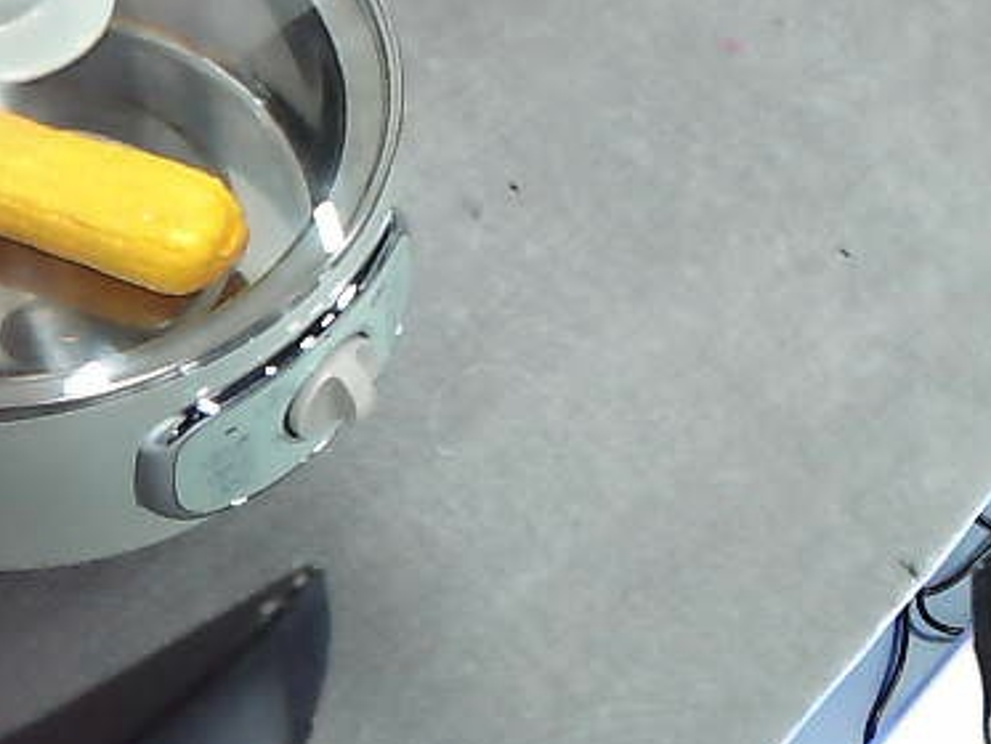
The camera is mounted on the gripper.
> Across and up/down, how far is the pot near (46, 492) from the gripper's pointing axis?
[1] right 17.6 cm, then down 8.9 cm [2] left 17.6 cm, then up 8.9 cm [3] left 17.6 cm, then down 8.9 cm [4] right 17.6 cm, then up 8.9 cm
3
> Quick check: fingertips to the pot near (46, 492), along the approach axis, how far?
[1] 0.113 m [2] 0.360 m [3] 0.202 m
3
